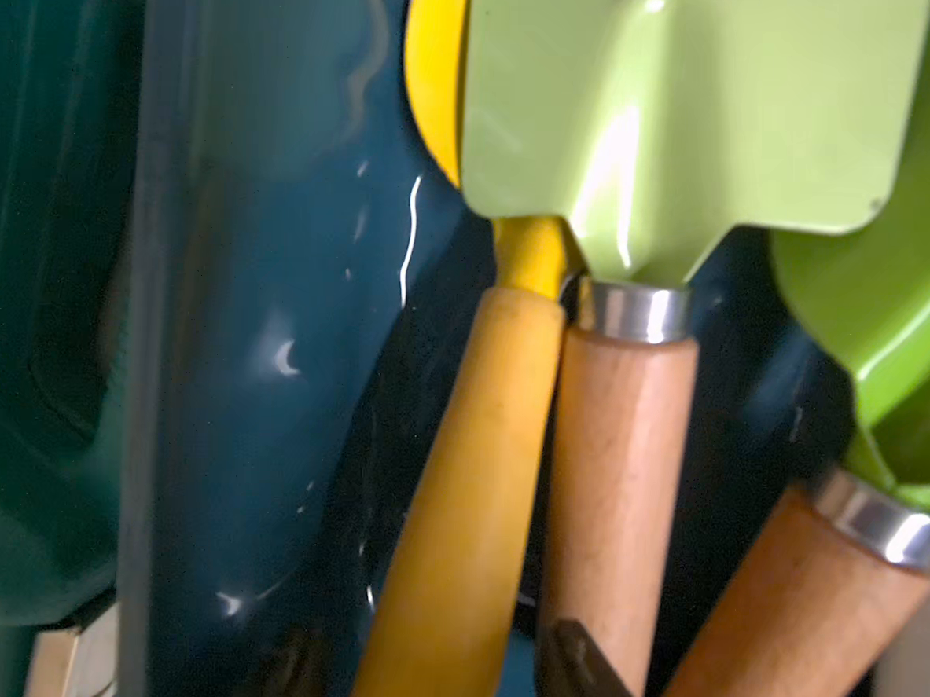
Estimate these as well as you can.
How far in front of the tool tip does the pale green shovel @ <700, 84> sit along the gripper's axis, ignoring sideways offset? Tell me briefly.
Around 0.032 m forward.

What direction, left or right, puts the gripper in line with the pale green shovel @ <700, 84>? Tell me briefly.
It's right for the pale green shovel @ <700, 84>.

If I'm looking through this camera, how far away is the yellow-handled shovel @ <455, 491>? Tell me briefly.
0.083 m, roughly.

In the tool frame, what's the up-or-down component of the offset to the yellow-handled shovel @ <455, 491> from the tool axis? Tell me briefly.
Looks like 0.032 m up.

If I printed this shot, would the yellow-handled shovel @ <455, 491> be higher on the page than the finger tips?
Yes.

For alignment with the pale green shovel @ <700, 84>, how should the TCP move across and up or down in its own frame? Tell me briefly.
It's 0.043 m right and 0.085 m up.

